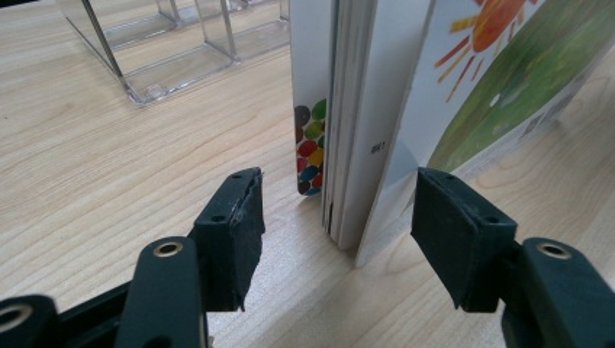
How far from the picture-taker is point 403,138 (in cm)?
8.5

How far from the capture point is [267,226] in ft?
0.50

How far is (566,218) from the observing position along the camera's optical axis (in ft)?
0.50

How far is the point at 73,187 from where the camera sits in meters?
0.17

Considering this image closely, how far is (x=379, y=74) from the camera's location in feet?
0.25

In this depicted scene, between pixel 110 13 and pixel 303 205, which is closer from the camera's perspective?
pixel 303 205

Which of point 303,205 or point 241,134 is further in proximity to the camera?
point 241,134

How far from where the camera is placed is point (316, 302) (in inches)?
5.03

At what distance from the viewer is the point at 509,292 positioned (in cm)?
6.6

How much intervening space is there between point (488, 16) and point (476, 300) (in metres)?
0.06

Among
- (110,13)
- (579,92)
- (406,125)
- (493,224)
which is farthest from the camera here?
(110,13)

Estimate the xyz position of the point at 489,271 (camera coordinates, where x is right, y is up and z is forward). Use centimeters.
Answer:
(4.0, -2.1, 6.9)

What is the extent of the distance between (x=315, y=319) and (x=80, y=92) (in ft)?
0.76

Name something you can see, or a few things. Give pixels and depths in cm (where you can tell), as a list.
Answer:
- book (363,109): 8.9 cm
- clear organizer (167,50)

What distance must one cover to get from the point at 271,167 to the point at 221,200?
0.317 feet

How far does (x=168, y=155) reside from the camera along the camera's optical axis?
18.4 centimetres

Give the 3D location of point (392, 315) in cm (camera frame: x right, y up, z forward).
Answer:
(3.3, -5.6, 12.4)

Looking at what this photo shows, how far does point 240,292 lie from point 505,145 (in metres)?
0.16
